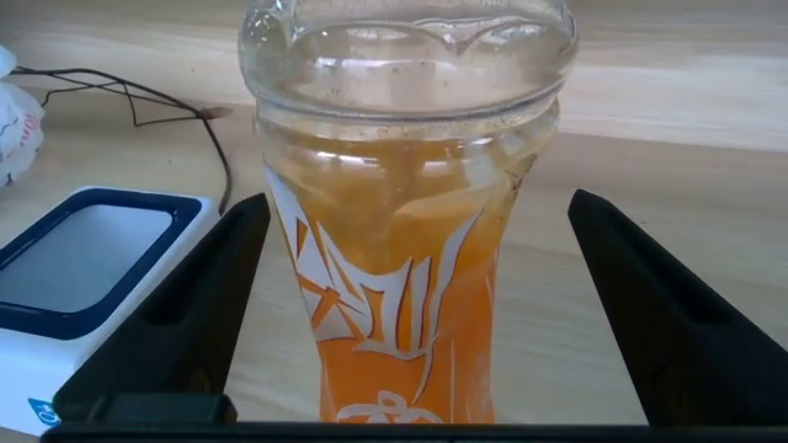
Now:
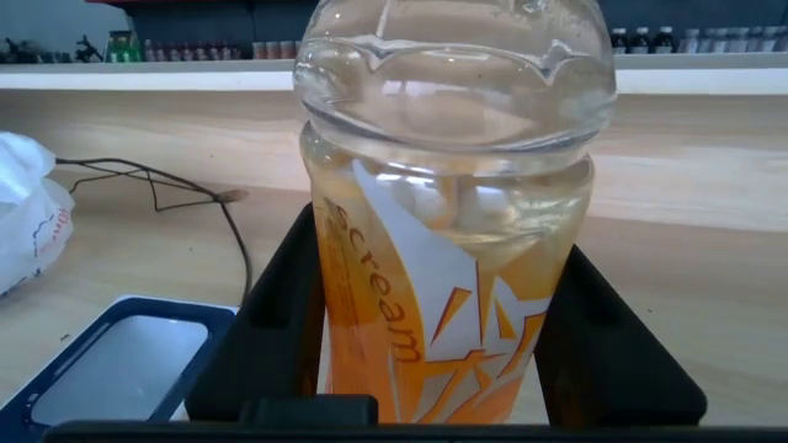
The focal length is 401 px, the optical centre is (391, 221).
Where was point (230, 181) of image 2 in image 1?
[214, 97]
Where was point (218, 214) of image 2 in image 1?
[200, 130]
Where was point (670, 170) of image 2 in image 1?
[678, 84]
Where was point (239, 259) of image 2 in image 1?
[220, 170]
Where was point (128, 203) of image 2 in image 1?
[106, 118]
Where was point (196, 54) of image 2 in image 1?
out of view
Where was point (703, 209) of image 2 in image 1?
[709, 128]
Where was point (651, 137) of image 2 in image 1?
[663, 45]
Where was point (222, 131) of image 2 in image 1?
[202, 41]
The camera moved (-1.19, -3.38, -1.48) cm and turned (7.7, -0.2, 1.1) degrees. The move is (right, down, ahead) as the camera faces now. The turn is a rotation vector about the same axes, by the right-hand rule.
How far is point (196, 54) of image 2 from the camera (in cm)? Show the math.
Match in image 1: out of view, so can't triangulate
Depth ~ 186.5 cm
